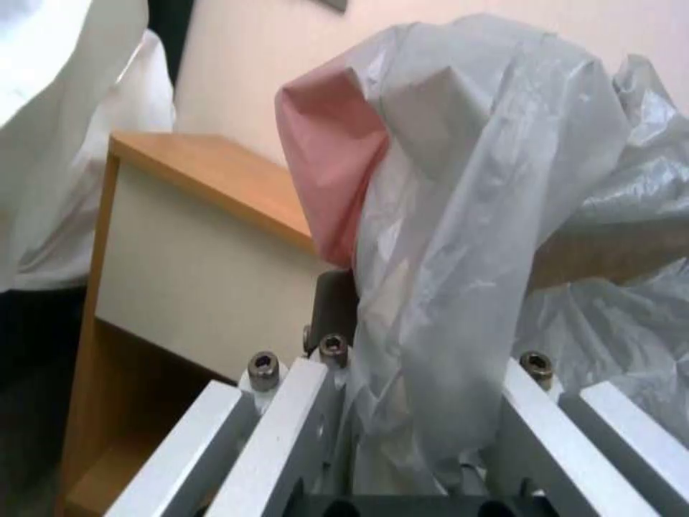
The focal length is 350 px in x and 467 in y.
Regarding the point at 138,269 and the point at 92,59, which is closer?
the point at 92,59

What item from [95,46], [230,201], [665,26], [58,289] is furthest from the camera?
[665,26]

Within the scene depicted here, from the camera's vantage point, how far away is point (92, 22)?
0.527ft

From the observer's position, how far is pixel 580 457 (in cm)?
6.3

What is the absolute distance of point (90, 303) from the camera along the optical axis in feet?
1.286

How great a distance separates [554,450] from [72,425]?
0.544 meters

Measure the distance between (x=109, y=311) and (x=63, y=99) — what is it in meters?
0.268

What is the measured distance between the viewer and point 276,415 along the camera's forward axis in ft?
0.254

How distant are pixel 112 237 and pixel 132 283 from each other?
0.139 ft

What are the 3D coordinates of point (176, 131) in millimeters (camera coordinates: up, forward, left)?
(183, 673, 324)

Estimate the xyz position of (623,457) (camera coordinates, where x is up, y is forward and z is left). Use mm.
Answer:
(-30, 69, -55)

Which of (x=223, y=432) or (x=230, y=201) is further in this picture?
(x=230, y=201)

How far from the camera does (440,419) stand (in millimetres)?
80

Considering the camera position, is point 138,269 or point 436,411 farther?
point 138,269

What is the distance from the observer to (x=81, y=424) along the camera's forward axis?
437 mm

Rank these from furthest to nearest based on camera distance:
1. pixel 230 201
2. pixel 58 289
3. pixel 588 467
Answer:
pixel 58 289 → pixel 230 201 → pixel 588 467

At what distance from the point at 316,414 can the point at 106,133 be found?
0.485m

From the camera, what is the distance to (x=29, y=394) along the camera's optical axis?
56.0 centimetres

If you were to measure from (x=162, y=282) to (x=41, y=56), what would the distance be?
0.253m

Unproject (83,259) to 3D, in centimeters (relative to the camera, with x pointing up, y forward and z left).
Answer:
(-0.1, 43.6, 32.8)

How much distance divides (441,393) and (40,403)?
741mm

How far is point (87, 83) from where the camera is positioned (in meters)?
0.185

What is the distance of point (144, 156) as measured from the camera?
13.72 inches
